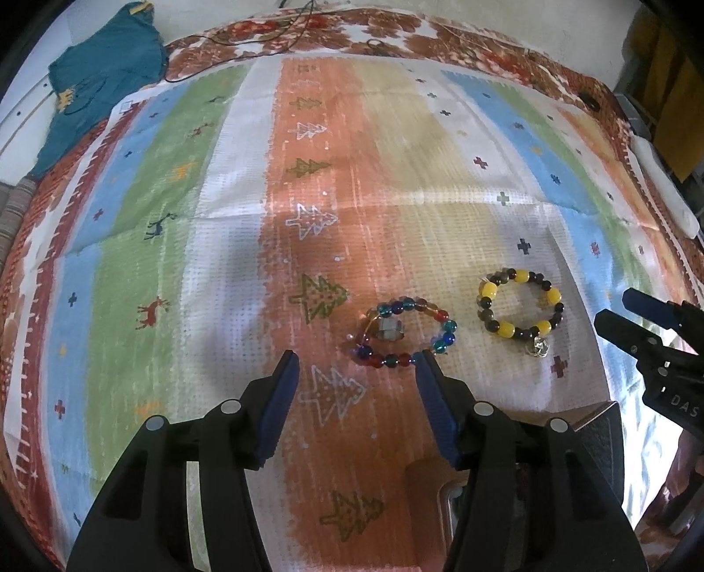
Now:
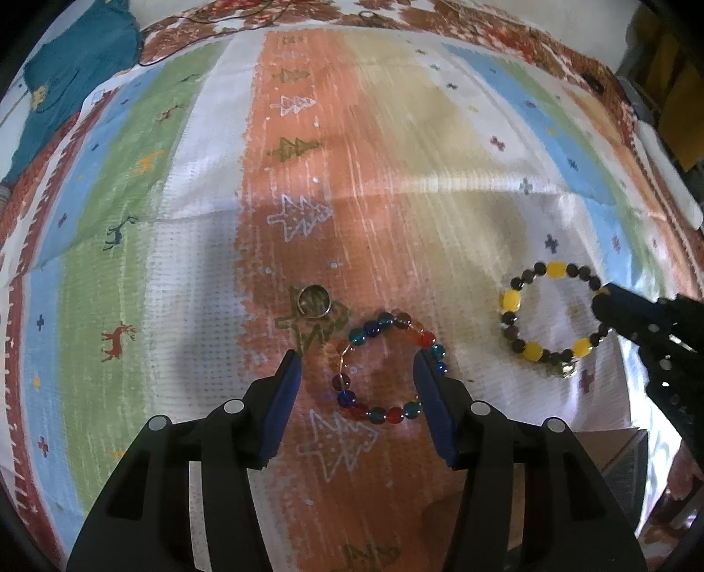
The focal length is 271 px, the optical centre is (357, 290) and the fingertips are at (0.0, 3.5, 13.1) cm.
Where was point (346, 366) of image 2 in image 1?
[344, 333]
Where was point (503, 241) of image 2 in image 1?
[479, 244]
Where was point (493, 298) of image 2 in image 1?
[468, 289]
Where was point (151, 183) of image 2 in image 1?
[187, 188]
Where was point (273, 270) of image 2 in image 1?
[289, 260]
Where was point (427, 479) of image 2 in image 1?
[408, 436]
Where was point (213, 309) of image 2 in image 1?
[240, 288]
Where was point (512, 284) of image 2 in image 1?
[489, 279]
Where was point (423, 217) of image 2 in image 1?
[410, 223]
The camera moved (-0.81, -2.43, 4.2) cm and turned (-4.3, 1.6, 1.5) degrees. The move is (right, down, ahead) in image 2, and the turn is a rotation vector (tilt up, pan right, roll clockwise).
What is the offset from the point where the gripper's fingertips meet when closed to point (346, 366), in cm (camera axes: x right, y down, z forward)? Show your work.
Match in image 1: (344, 333)
Lens distortion: small
Without the rotation = (344, 333) rotated by (4.3, -1.6, -1.5) degrees = (337, 313)
Shift in y = 313 − 366 = -53 px
Pixels from centre = 313 − 290 = 23 px
Depth = (focal length × move down − pixels from centre × move ahead) ÷ shift = (271 × (-2.43) − 23 × 4.2) ÷ (-53) = (-658.53 − 96.6) ÷ (-53) = -755.13 ÷ (-53) = 14.2 cm
Right of the camera = (x − centre x) × depth ÷ focal length = (346 − 357) × 14.2 ÷ 271 = -0.6 cm
Down from the camera = (y − centre y) × depth ÷ focal length = (366 − 290) × 14.2 ÷ 271 = 4.0 cm
Offset = (right, down, depth) − fingertips = (-0.6, 4.0, 14.2) − (0.0, 3.5, 13.1) = (-0.6, 0.5, 1.1) cm
Between the fingers? maybe
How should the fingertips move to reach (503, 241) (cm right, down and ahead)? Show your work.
Match in image 1: (479, 244)
Lens distortion: too large to triangulate
Depth by eye ≈ 17.4 cm
Right of the camera ≈ 10.6 cm
Down from the camera ≈ -3.6 cm
Offset = (right, down, depth) − fingertips = (10.6, -3.6, 17.4) − (0.0, 3.5, 13.1) = (10.6, -7.1, 4.3) cm
Between the fingers? no
